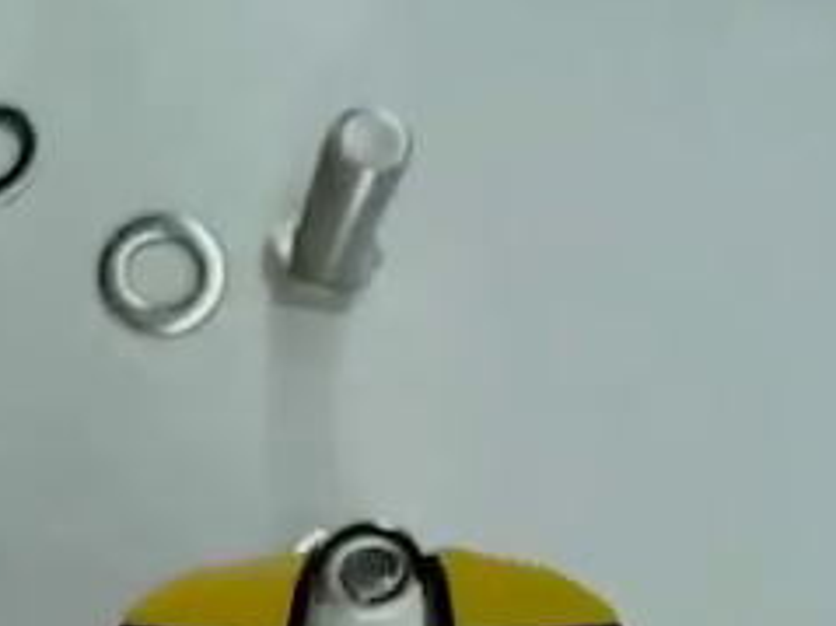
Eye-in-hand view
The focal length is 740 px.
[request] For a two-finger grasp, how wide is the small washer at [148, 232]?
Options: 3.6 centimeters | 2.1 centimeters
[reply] 3.6 centimeters
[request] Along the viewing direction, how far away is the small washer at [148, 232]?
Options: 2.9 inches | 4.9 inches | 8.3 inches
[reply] 8.3 inches
